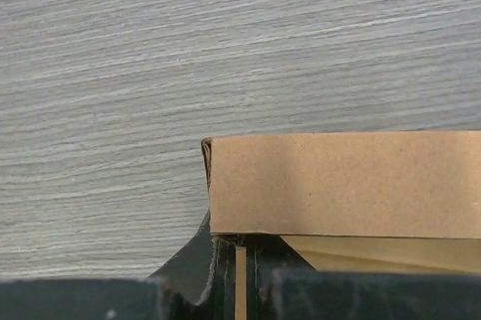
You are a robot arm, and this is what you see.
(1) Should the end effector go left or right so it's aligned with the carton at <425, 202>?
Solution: Right
